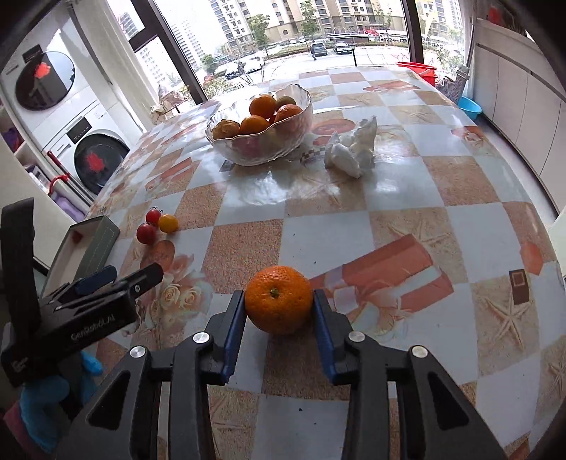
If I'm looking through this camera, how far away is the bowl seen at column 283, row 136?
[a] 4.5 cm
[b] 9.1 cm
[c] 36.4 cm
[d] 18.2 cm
[d] 18.2 cm
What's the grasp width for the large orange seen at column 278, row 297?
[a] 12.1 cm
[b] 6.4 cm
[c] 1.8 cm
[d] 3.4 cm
[d] 3.4 cm
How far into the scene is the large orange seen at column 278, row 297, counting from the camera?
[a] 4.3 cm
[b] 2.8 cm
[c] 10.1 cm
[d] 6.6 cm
[c] 10.1 cm
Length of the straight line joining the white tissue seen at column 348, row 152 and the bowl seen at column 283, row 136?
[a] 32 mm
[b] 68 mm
[b] 68 mm
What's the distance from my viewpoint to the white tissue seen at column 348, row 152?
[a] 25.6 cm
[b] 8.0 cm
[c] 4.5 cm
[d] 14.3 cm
[d] 14.3 cm
